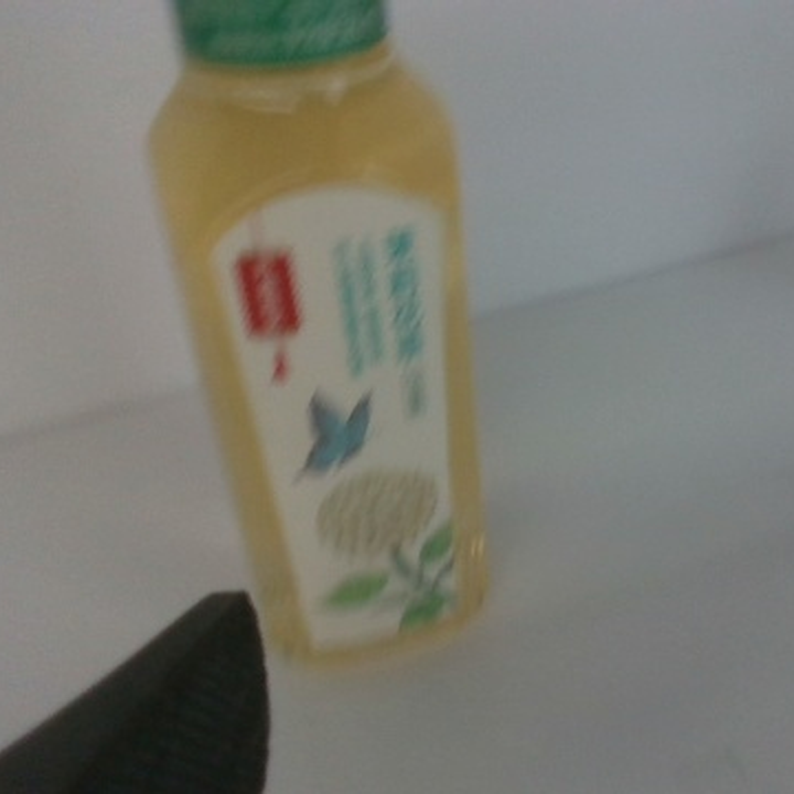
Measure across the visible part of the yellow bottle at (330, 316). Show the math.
Real size ~ 6.0 cm
Edges: (195, 343), (464, 290)
Size in the image = sqrt((464 - 195)**2 + (343 - 290)**2) = 274 px
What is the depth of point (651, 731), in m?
0.25
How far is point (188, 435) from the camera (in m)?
0.37
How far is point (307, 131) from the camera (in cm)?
19.6
